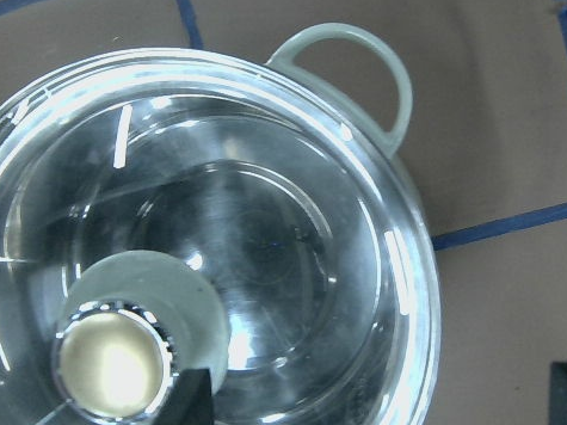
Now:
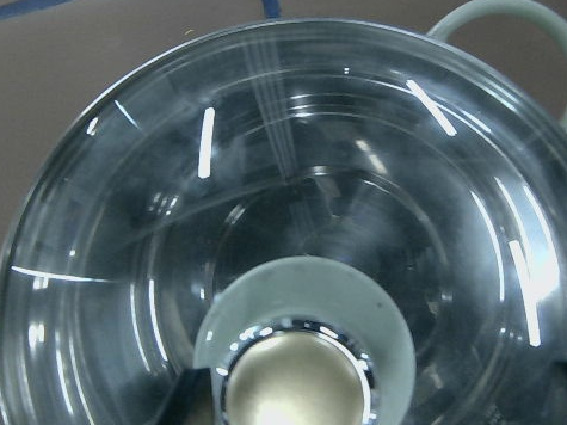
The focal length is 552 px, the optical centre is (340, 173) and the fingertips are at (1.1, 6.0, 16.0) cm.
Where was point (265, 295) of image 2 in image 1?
[108, 280]
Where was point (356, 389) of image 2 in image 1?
[157, 360]
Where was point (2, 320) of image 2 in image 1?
out of view
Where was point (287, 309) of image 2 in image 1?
[117, 293]
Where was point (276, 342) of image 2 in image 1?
[99, 318]
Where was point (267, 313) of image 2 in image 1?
[104, 294]
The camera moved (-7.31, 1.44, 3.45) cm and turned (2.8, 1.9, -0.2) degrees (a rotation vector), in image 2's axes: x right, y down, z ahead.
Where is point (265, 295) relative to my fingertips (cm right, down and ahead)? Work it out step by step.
Match in image 1: (108, 280)
Lens distortion: small
Without the rotation = (108, 280) rotated by (-2.8, -1.9, 0.2) degrees = (83, 309)
Shift in x = 83 - 265 = -182 px
Pixels from centre = 83 - 340 = -257 px
Depth = (focal length · move right - pixels from centre · move ahead) / shift = (552 · (-7.31) - (-257) · 3.45) / (-182) = (-4035.12 - (-886.65)) / (-182) = -3148.47 / (-182) = 17.3 cm
Right of the camera = (x - centre x) · depth / focal length = (265 - 340) · 17.3 / 552 = -2.4 cm
Down from the camera = (y - centre y) · depth / focal length = (295 - 173) · 17.3 / 552 = 3.8 cm
From the fingertips = (right, down, depth) - fingertips = (-2.4, 3.8, 17.3) - (1.1, 6.0, 16.0) = (-3.5, -2.2, 1.3) cm
Between the fingers? no
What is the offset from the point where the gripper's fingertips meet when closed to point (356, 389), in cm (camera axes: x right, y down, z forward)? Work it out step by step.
Match in image 1: (157, 360)
Lens distortion: small
Without the rotation = (157, 360) rotated by (-2.8, -1.9, 0.2) degrees = (132, 392)
Shift in x = 132 - 356 = -224 px
Pixels from centre = 132 - 340 = -208 px
Depth = (focal length · move right - pixels from centre · move ahead) / shift = (552 · (-7.31) - (-208) · 3.45) / (-224) = (-4035.12 - (-717.6)) / (-224) = -3317.52 / (-224) = 14.8 cm
Right of the camera = (x - centre x) · depth / focal length = (356 - 340) · 14.8 / 552 = 0.4 cm
Down from the camera = (y - centre y) · depth / focal length = (389 - 173) · 14.8 / 552 = 5.8 cm
From the fingertips = (right, down, depth) - fingertips = (0.4, 5.8, 14.8) - (1.1, 6.0, 16.0) = (-0.7, -0.2, -1.2) cm
Between the fingers? yes
